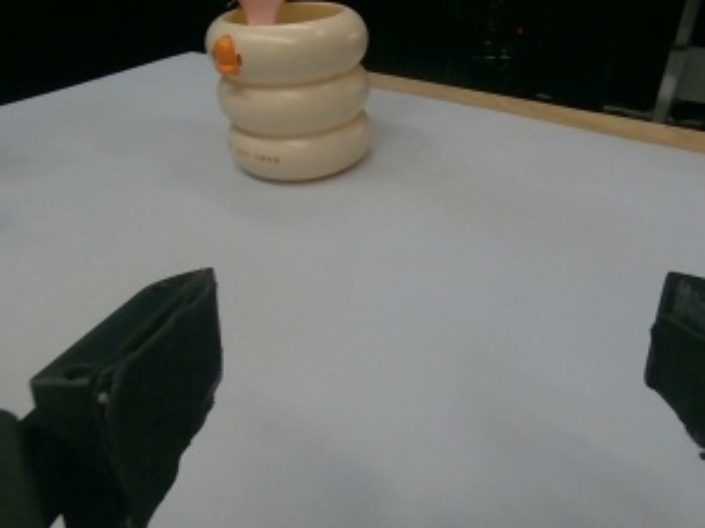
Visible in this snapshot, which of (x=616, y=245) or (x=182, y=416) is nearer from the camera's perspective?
(x=182, y=416)

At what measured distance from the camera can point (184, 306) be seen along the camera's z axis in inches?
3.17

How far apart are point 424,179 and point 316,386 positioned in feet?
0.605

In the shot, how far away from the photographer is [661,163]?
1.108 feet

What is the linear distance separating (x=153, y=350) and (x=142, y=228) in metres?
0.267

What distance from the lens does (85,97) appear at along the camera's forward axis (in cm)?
53.6

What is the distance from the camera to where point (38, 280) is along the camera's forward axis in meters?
0.280

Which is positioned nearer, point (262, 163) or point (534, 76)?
point (262, 163)

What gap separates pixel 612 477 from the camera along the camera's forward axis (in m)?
0.163

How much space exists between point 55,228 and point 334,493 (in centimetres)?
25.5

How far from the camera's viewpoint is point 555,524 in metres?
0.153

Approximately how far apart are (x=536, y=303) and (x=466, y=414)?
73 mm

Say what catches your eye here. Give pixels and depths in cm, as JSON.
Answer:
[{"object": "holder", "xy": [292, 88], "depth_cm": 31.3}]

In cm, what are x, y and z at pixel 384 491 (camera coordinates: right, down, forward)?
(1.1, 7.5, 16.7)

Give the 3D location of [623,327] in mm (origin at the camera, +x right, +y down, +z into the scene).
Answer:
(119, 28, 217)

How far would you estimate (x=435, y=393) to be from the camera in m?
0.197

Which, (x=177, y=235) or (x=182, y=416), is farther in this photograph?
(x=177, y=235)

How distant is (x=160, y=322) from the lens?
2.94 inches
